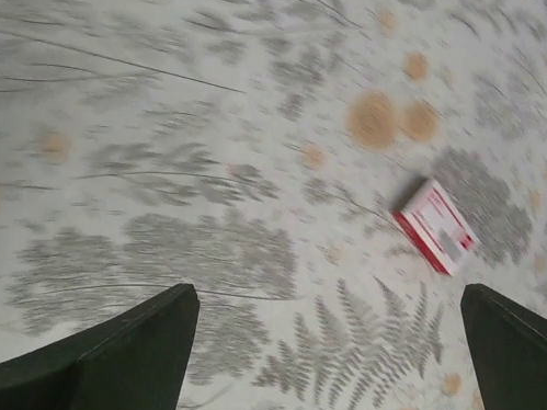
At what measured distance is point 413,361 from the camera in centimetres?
34.6

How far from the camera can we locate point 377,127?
32.2 centimetres

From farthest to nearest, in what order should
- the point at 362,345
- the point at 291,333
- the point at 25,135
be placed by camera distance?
1. the point at 362,345
2. the point at 291,333
3. the point at 25,135

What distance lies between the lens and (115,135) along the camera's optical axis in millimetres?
264

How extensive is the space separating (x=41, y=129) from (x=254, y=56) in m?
0.12

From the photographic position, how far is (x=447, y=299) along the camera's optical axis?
0.35 m

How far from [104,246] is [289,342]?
12.8 centimetres

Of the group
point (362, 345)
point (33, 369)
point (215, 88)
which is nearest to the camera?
point (33, 369)

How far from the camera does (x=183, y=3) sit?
0.27 metres

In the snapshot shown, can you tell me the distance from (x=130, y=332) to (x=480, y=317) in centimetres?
8.9

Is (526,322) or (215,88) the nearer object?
(526,322)

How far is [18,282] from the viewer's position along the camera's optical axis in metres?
0.25

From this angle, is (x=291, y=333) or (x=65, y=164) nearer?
(x=65, y=164)

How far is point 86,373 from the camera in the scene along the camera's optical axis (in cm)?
8.5

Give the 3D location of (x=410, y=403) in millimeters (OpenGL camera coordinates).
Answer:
(106, -155, -347)

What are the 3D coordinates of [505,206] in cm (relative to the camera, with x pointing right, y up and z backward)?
(19.4, -0.1, -37.2)

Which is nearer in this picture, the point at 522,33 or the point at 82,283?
the point at 82,283

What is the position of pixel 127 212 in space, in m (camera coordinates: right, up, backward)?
(-0.078, -0.004, -0.268)

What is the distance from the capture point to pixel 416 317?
0.34 metres

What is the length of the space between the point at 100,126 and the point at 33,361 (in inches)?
7.50

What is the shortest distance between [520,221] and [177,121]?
29.0 cm

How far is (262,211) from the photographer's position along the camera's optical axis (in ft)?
0.97
